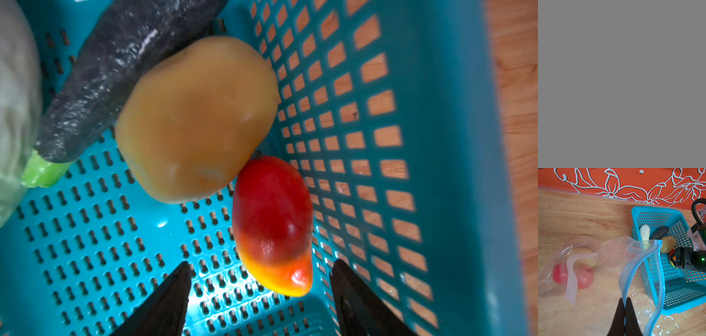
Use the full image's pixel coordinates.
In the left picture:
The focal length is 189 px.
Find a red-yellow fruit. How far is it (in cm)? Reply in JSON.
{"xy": [273, 224], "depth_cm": 10.0}
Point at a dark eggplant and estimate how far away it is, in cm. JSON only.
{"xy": [111, 76], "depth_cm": 10.2}
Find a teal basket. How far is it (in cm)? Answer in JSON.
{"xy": [454, 146], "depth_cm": 4.8}
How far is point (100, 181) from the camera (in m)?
0.131
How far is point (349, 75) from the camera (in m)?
0.071
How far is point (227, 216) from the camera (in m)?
0.147
